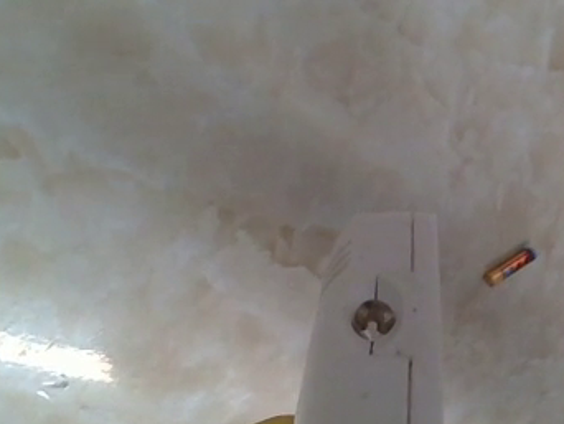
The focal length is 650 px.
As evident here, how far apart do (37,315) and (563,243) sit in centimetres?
36.1

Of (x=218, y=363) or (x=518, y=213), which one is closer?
(x=218, y=363)

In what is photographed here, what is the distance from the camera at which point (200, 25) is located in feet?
0.845

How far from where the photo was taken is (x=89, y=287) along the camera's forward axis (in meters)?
0.280

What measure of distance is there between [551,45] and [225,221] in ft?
0.724

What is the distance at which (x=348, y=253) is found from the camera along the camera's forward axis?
82 mm

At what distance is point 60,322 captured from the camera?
11.03 inches

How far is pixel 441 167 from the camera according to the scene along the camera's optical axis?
1.181ft

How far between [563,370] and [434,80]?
34.9cm

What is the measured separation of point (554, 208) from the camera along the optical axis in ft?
1.436

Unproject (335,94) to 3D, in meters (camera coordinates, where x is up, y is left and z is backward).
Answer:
(0.054, -0.026, -0.303)

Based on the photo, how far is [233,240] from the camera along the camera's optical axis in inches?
12.12

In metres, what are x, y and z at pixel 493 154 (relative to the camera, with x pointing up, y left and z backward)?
(0.035, -0.128, -0.380)

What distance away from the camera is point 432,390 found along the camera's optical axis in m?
0.065

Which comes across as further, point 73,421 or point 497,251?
point 497,251

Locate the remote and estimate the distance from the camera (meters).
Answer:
[378,367], 0.067 meters

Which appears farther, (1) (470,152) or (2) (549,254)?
(2) (549,254)

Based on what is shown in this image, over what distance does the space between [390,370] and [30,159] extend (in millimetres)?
209
